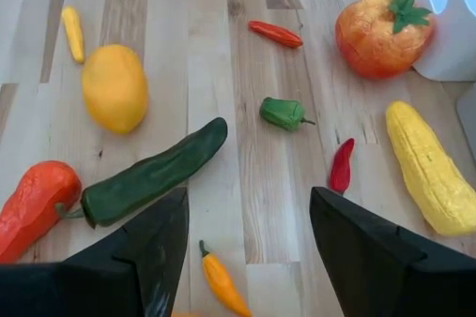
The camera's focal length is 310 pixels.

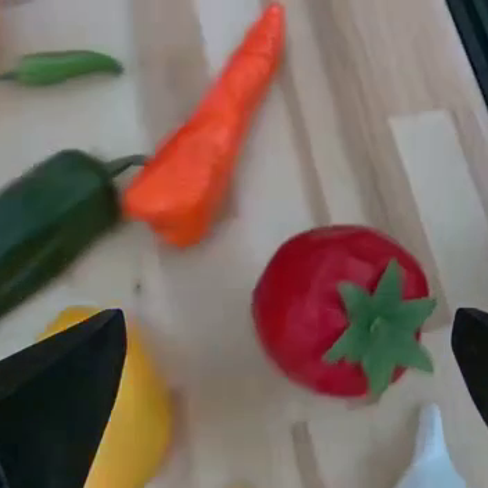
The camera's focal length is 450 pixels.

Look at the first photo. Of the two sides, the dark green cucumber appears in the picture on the left.
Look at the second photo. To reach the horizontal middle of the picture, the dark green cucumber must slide right.
